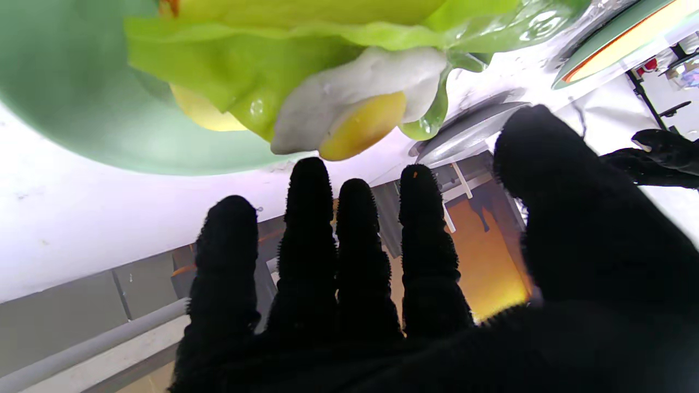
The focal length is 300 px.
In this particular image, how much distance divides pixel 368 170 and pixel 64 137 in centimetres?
36.1

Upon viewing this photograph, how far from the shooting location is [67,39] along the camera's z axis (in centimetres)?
7.2

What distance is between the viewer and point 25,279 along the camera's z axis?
244mm

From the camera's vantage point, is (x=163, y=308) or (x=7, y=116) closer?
(x=7, y=116)

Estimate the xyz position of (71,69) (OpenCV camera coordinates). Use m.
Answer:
(-0.074, -0.033, 0.078)

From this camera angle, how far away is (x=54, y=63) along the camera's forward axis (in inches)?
2.87

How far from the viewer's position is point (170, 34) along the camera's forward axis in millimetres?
74

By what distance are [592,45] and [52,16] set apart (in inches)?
15.32

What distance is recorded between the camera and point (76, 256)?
0.249 m

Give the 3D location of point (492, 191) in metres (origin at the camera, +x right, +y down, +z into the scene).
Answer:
(0.460, -0.012, 0.978)

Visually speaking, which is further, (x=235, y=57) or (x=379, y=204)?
(x=379, y=204)

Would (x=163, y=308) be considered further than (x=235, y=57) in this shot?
Yes

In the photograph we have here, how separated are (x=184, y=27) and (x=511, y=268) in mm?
1050

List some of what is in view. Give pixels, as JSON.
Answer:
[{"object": "egg", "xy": [355, 104]}]

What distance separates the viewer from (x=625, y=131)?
1459mm

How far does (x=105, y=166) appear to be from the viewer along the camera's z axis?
0.498 feet

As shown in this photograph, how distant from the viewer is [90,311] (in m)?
0.315

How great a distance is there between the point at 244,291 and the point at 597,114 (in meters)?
1.999
